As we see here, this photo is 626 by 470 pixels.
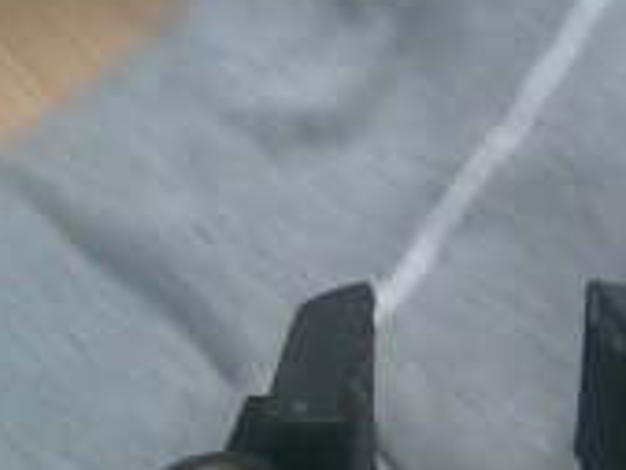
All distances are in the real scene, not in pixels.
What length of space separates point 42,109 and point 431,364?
148mm

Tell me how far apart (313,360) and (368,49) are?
0.590 feet

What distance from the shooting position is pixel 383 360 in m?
0.19

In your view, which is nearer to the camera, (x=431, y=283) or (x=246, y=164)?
(x=431, y=283)

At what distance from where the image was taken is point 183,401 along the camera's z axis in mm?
191

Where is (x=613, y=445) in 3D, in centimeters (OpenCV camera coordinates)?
(3.5, 2.4, 8.8)

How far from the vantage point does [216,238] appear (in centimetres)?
21.9

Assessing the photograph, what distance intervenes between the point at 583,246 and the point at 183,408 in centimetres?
10.6

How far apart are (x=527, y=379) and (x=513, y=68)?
0.332 ft

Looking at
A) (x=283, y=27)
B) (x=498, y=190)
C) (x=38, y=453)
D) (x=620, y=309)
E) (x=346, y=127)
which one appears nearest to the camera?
(x=620, y=309)

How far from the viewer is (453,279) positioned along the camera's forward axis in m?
0.20

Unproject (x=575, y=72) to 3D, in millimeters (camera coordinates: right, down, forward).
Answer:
(77, -48, 232)

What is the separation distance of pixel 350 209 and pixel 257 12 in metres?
0.09

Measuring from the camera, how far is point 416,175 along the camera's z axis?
220 millimetres

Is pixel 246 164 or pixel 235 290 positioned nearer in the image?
pixel 235 290

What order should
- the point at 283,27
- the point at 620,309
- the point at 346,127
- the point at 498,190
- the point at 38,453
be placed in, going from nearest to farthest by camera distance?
the point at 620,309 < the point at 38,453 < the point at 498,190 < the point at 346,127 < the point at 283,27

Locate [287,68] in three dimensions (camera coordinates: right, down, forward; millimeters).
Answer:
(-7, -50, 253)

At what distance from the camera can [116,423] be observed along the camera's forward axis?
0.625ft

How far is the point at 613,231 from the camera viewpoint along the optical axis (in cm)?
19.9

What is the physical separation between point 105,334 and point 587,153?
0.14 metres

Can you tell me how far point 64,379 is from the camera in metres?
0.20

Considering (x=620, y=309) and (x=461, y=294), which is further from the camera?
(x=461, y=294)

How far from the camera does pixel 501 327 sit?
189 millimetres
